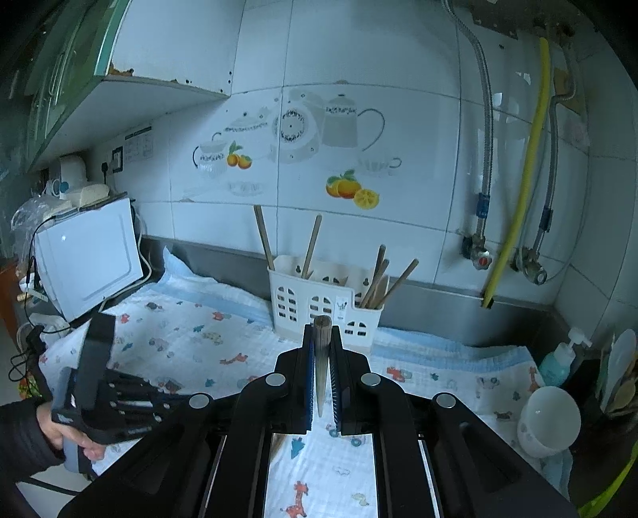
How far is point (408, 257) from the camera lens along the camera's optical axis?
0.442 metres

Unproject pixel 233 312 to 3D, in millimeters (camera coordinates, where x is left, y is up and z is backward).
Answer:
(183, -91, -506)

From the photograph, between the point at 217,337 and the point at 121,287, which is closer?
the point at 217,337

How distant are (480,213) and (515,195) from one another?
0.325 feet

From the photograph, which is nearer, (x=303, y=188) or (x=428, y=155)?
(x=428, y=155)

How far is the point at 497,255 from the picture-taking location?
14.93 inches

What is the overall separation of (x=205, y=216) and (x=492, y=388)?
0.712 meters

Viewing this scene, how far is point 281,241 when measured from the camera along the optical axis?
1.664 ft

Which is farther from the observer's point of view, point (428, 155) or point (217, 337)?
point (217, 337)

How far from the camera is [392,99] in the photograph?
333mm

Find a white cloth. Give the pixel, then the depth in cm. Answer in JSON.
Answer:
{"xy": [191, 339], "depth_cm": 41.6}

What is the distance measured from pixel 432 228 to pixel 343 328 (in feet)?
0.785

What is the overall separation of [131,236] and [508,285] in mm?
924

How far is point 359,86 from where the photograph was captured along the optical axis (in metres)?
0.338

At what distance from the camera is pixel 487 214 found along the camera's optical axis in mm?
359

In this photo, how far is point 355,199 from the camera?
42.9 cm

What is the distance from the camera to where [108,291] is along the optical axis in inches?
19.01

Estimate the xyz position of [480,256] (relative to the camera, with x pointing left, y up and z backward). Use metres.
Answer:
(-0.258, 0.023, -0.329)
